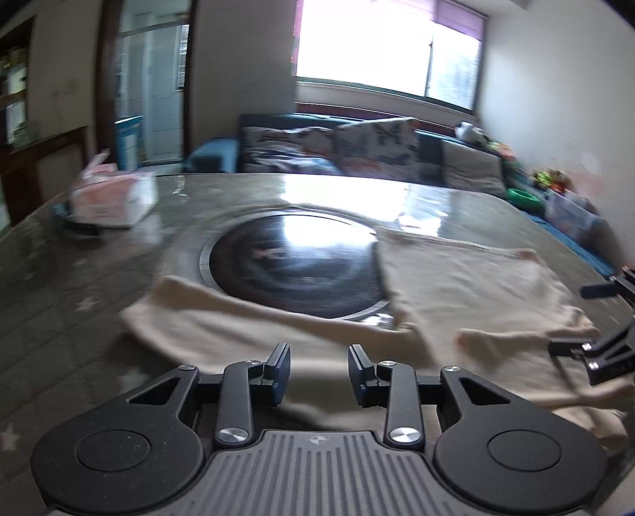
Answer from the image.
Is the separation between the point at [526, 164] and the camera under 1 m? nope
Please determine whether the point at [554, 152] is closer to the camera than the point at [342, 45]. yep
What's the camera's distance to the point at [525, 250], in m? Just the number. 0.39
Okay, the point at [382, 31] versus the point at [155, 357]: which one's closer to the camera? point at [155, 357]
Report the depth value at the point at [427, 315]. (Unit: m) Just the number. 0.25
